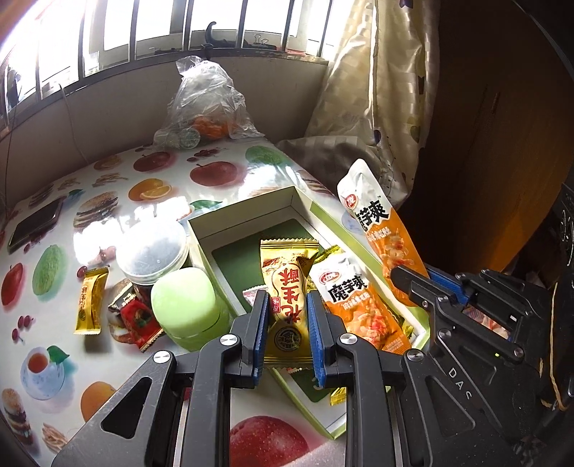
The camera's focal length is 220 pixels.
Query: Checking: how far is the spot at pixel (332, 303) from my camera right now? Roughly is fine.
Result: 8 inches.
Query: Checking: how far is the spot at pixel (163, 230) from my camera right now? Roughly is fine.
Result: 7 inches.
Query: Checking: how far is the spot at pixel (322, 346) from my camera right now? Roughly is fine.
Result: 3 inches.
Query: Checking: how far is the spot at pixel (168, 247) from my camera right now? Roughly is fine.
Result: 7 inches.
Query: Checking: how far is the spot at pixel (271, 355) from my camera right now? Roughly is fine.
Result: 4 inches.
Query: Checking: how far is the spot at pixel (129, 156) from my camera right now? Roughly is fine.
Result: 15 inches.
